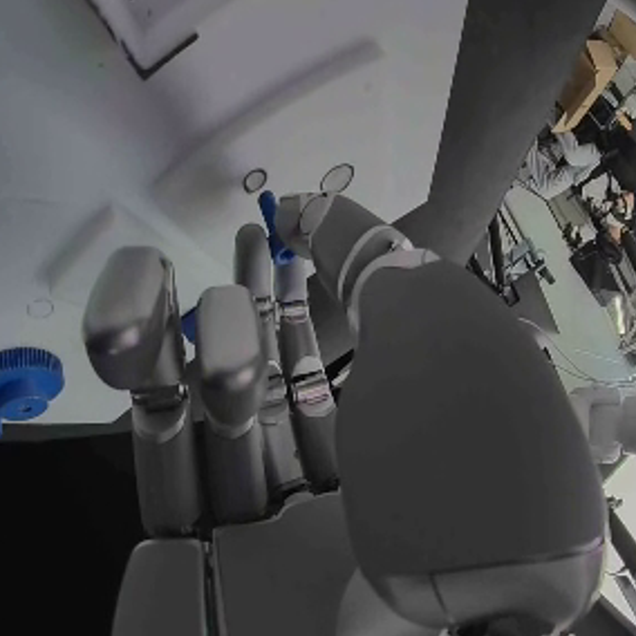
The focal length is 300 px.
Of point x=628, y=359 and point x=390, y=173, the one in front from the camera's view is point x=390, y=173.
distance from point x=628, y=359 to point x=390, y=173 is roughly 3.778m
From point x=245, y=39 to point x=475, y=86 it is 0.155m.
